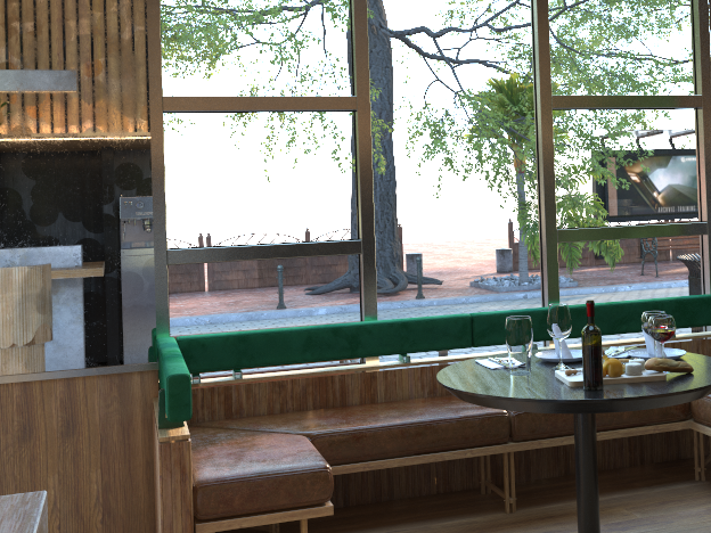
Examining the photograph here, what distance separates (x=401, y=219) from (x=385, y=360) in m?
0.70

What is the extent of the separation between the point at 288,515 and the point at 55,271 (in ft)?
4.62

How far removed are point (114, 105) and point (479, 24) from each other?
1.88m

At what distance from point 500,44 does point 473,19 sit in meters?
0.19

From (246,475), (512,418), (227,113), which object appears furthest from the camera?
(227,113)

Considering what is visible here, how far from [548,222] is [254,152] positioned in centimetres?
153

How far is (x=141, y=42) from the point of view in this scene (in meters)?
4.31

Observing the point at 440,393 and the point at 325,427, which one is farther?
the point at 440,393

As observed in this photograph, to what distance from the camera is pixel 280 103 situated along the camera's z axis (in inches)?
190

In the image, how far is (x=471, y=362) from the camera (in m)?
4.08

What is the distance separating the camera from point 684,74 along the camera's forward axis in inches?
210

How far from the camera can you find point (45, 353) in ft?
14.1

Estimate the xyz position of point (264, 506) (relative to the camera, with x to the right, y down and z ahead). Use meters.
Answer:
(-0.31, 0.84, 3.74)

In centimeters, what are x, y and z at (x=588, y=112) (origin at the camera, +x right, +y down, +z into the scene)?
(123, -82, 523)

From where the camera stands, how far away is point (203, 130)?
4.81 meters

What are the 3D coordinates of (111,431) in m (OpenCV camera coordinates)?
(-0.98, 0.66, 4.37)

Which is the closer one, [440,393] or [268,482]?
[268,482]

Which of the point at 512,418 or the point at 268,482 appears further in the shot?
the point at 512,418

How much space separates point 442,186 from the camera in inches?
200

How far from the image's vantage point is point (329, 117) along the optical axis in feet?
16.2

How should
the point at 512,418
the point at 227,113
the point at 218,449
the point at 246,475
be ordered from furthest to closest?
the point at 227,113, the point at 512,418, the point at 218,449, the point at 246,475

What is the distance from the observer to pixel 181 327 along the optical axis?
485 cm

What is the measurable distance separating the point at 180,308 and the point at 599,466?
2220 millimetres
